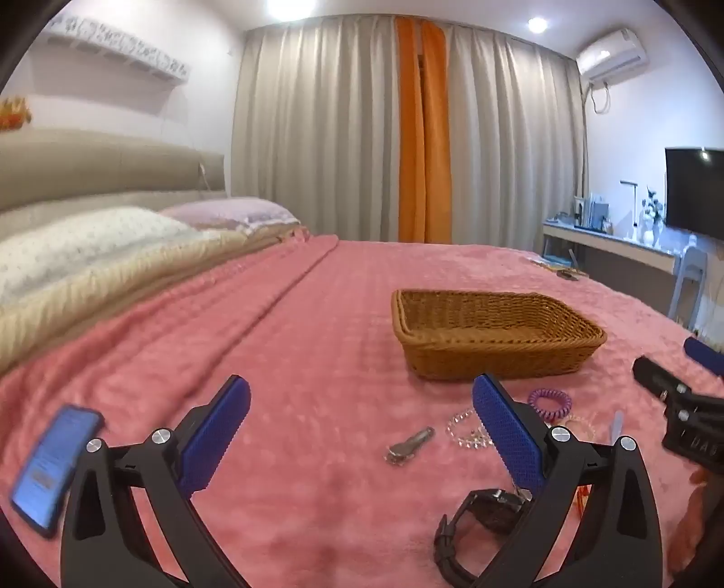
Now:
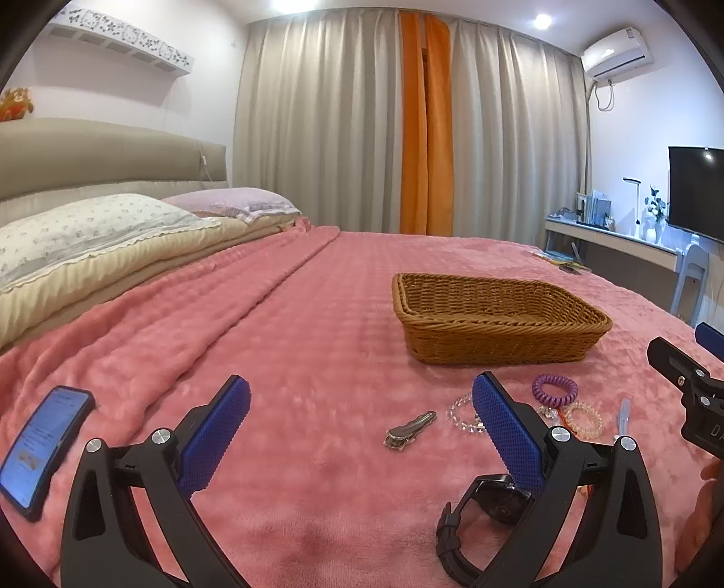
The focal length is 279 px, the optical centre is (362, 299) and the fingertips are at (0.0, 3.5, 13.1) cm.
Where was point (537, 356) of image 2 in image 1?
[533, 370]
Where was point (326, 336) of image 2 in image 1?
[328, 353]
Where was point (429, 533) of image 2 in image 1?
[427, 542]
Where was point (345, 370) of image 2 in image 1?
[348, 387]
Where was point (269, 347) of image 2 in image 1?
[273, 365]
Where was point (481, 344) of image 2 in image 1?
[478, 361]
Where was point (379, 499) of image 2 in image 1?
[381, 511]
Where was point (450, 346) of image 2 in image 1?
[448, 363]
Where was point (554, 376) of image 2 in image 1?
[550, 390]
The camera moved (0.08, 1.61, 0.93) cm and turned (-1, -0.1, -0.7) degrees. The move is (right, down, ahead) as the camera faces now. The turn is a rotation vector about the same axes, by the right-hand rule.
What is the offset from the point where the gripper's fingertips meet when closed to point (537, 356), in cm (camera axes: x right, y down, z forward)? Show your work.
Same point in image 1: (533, 370)
Lens distortion: too large to triangulate
Depth ~ 27.8 cm
Right of the camera ~ 20.7 cm
Down from the camera ~ 6.7 cm
Offset = (right, down, depth) - fingertips = (20.7, 6.7, 27.8) - (0.0, 3.5, 13.1) = (20.7, 3.2, 14.7) cm
If I closed now, would that point be between the fingertips? no
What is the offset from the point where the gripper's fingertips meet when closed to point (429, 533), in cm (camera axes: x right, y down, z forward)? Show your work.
Same point in image 1: (427, 542)
Lens distortion: too large to triangulate
Depth ~ 11.4 cm
Right of the camera ~ 3.8 cm
Down from the camera ~ 13.4 cm
Offset = (right, down, depth) - fingertips = (3.8, 13.4, 11.4) - (0.0, 3.5, 13.1) = (3.8, 9.9, -1.7) cm
If I closed now, would that point be between the fingertips? no
